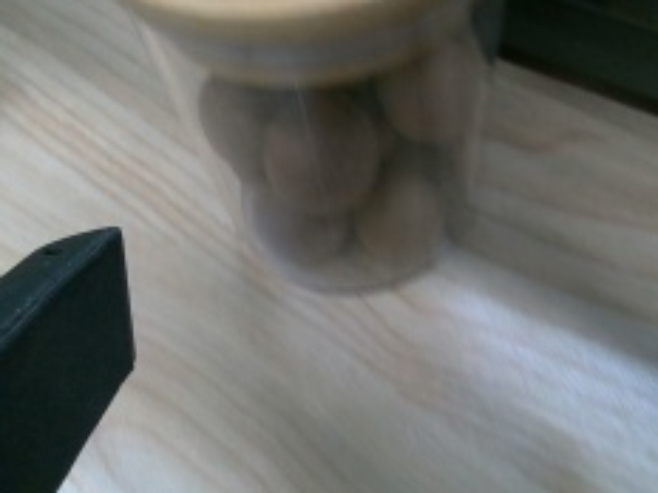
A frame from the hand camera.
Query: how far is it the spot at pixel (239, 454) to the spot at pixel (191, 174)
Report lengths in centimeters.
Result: 7.8
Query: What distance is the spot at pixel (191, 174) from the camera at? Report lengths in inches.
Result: 6.8
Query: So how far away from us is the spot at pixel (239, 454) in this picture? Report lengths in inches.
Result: 5.4
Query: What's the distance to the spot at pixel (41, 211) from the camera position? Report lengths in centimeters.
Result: 17.5
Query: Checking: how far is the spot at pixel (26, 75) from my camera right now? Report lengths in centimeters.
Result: 20.1
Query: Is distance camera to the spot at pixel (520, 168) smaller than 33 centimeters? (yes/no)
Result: Yes
